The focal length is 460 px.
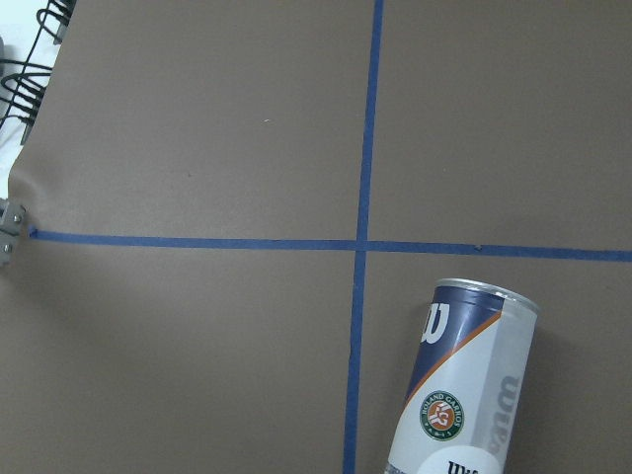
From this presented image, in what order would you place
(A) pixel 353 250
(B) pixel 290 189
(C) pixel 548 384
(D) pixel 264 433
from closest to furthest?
(C) pixel 548 384, (D) pixel 264 433, (A) pixel 353 250, (B) pixel 290 189

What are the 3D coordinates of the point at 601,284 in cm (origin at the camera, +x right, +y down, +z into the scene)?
(23.5, 3.8, 37.6)

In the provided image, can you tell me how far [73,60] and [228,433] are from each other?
48.3 centimetres

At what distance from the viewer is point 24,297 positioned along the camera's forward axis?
0.47 meters

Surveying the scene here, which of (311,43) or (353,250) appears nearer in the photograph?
(353,250)

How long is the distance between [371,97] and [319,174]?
0.10 m

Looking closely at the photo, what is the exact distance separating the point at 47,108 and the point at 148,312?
30.0 centimetres

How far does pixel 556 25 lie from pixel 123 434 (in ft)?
1.89

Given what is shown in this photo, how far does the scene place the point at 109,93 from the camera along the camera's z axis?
0.54 m

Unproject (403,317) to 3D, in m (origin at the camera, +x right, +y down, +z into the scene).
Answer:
(0.076, 0.068, 0.397)

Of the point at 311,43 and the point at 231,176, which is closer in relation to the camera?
the point at 231,176

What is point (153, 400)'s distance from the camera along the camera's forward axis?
1.354ft

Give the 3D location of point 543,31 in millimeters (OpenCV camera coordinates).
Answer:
(232, -212, 465)

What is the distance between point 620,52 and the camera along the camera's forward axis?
44.2 cm

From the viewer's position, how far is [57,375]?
0.44 metres

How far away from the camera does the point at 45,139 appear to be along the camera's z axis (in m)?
0.53

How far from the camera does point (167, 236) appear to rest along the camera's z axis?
1.524 feet

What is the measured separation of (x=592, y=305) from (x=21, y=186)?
23.13 inches

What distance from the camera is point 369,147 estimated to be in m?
0.46

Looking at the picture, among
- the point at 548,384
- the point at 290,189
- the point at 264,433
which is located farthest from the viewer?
the point at 290,189

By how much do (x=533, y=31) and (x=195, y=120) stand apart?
36.7cm

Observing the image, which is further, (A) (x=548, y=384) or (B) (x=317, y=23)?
(B) (x=317, y=23)

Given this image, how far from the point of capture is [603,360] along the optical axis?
1.173ft
